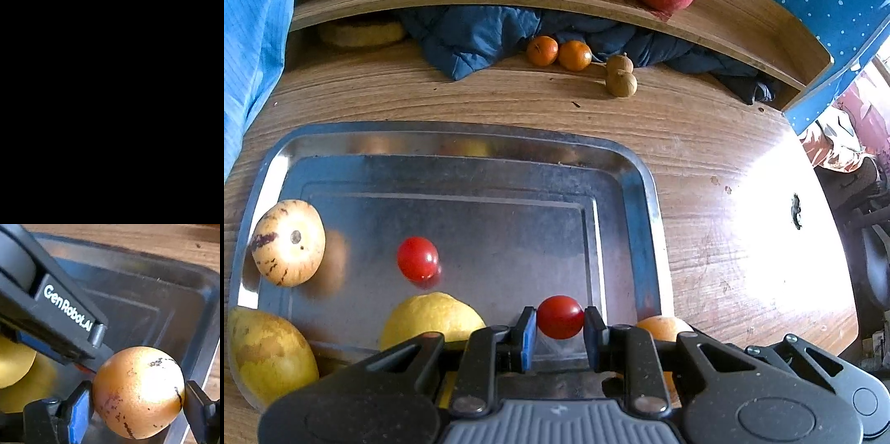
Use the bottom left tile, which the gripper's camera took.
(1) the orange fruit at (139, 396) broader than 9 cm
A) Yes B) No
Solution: B)
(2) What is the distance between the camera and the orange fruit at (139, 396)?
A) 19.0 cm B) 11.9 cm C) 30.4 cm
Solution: B)
